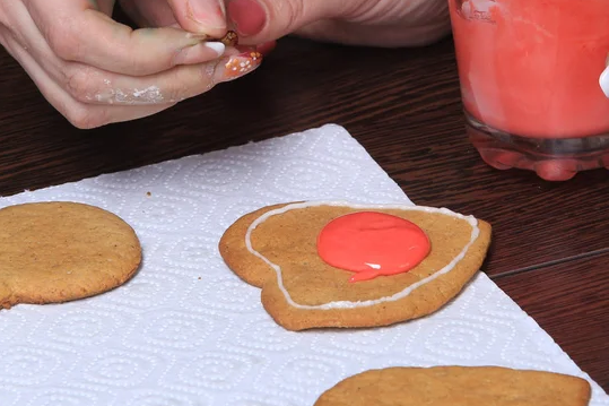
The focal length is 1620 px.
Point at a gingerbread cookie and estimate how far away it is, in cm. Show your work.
Location: (455, 394)
Edges: (320, 396), (589, 391)
Size in pixels = √((589 − 320)² + (396 − 391)²) = 269 px
Real size ≈ 9.0 cm
Distance from the camera = focal length × real size / size in pixels = 1620 × 9.0 / 269 = 54.2 cm
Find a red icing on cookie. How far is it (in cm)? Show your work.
Location: (372, 244)
Edges: (318, 243), (429, 245)
Size in pixels = √((429 − 318)² + (245 − 243)²) = 111 px
Real size ≈ 4.2 cm
Distance from the camera = focal length × real size / size in pixels = 1620 × 4.2 / 111 = 61.3 cm
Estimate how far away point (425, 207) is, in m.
0.627
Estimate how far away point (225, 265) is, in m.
0.616
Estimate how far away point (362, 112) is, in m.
0.706
